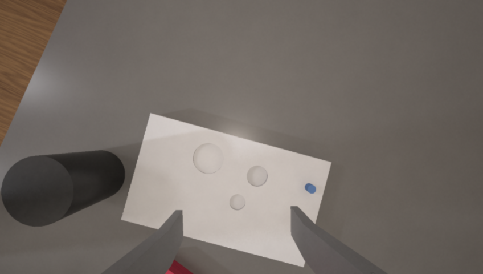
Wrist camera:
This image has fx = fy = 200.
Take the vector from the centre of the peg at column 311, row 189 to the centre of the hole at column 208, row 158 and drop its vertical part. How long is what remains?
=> approx. 11.3 cm
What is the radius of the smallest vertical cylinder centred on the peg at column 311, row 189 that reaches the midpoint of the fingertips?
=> approx. 7.8 cm
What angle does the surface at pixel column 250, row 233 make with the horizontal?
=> approx. 0°
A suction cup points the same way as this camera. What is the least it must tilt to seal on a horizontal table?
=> approx. 1°
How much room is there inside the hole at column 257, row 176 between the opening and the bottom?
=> approx. 0.5 cm
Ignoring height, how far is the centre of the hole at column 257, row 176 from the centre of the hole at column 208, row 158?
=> approx. 5.6 cm
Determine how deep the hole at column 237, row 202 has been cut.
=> approx. 0.3 cm
